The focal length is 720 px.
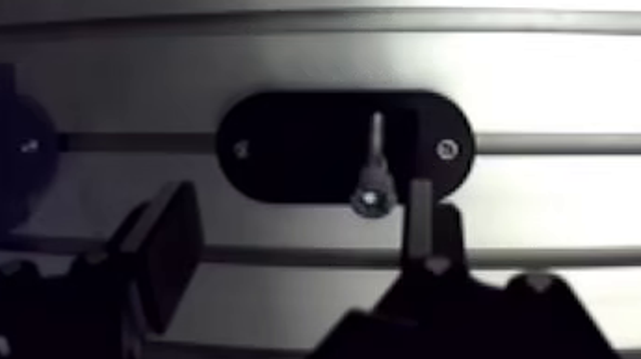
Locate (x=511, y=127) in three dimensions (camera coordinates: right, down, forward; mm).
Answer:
(76, -21, 277)

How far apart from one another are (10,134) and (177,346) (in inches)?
4.95

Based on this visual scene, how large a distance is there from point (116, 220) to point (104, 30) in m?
0.09

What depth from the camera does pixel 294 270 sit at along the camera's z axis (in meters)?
0.31

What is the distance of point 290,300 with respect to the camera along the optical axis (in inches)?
12.33

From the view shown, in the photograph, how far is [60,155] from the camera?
1.033ft

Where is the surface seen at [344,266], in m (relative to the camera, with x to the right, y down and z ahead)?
(0.010, 0.037, 0.305)

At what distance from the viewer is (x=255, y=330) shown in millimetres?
320

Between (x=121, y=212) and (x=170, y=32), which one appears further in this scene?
(x=121, y=212)

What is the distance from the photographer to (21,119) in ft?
1.00

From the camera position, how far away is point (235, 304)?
0.32m

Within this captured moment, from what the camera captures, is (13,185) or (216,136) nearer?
(216,136)

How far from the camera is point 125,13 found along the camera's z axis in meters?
0.29

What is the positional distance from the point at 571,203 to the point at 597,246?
2.3cm

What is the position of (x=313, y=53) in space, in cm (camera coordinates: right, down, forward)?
(-0.3, -5.0, 28.3)

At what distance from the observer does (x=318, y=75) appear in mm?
285

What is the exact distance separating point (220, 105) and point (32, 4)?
0.10 meters

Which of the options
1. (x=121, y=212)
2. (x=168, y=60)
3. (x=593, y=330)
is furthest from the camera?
(x=121, y=212)

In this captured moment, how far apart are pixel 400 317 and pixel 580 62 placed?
18.8 cm

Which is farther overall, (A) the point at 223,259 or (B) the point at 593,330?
(A) the point at 223,259

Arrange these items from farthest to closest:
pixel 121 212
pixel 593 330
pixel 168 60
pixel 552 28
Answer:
pixel 121 212 → pixel 168 60 → pixel 552 28 → pixel 593 330

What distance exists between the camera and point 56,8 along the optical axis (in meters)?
0.30

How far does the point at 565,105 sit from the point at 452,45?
0.05 m
